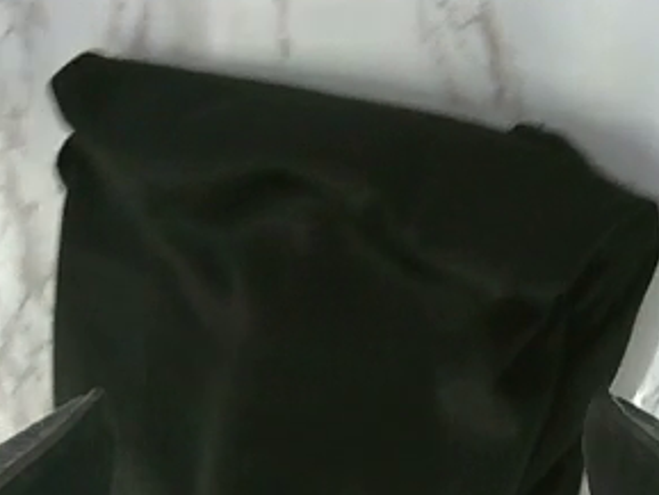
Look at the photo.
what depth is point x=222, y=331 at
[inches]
11.0 inches

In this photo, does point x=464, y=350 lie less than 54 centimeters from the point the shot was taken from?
Yes

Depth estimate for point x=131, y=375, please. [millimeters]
314 millimeters

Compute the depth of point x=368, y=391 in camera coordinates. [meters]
0.248 meters

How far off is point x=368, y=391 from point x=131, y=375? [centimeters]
10.4 centimeters

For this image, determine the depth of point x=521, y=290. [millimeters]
203 millimeters

